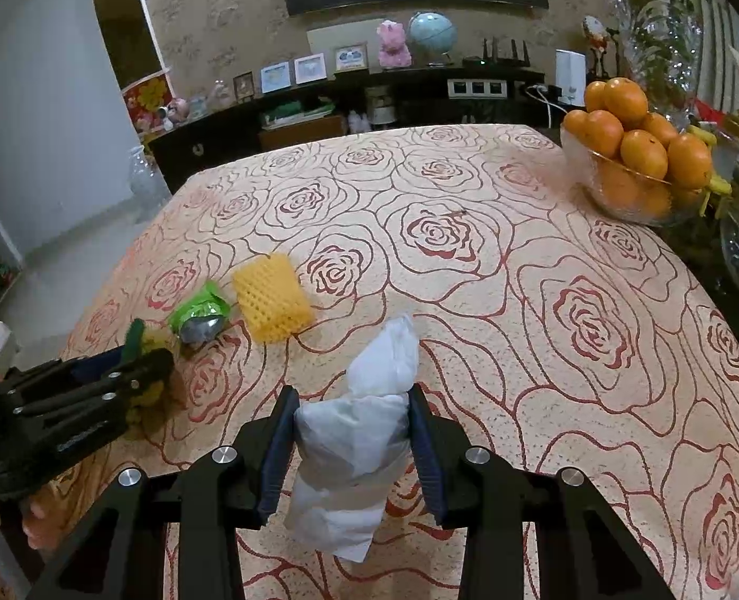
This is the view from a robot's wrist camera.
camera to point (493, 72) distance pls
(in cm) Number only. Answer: 95.3
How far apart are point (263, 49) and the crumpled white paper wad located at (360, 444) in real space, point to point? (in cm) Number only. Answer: 180.3
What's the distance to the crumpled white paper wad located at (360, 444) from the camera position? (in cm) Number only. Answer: 9.3
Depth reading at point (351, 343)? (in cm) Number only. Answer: 19.9
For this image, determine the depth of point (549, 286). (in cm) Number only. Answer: 20.9
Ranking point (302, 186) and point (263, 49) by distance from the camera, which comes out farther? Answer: point (263, 49)
